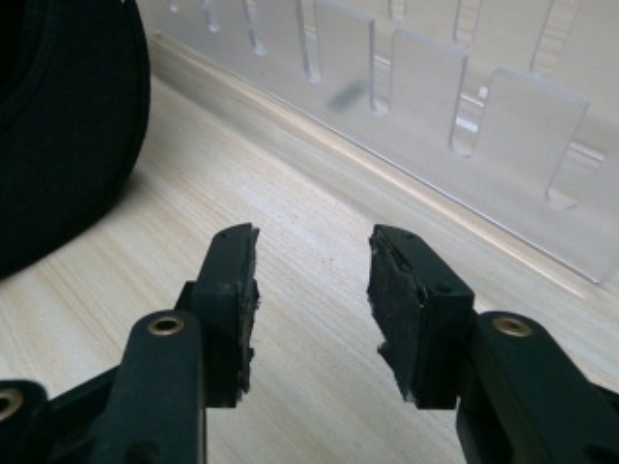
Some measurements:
Question: Where in the image can you see the table?
Answer: (293, 194)

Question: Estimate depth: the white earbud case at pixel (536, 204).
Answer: I can't spot any white earbud case.

